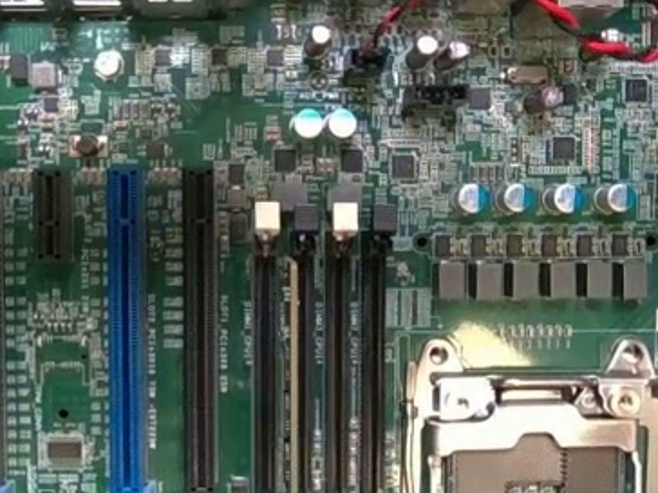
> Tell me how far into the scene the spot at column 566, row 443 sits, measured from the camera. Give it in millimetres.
211
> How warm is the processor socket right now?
I can't tell its temperature from a photo.
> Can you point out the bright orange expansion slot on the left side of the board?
There's no bright orange slot there; the brightly coloured one on the left is blue.
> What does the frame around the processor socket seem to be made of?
Shiny, silvery metal
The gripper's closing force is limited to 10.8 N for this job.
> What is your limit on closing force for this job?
My closing force is limited to 10.8 N.
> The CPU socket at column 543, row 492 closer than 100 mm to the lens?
no
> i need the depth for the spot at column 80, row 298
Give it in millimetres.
197
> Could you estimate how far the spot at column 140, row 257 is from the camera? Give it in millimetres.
194
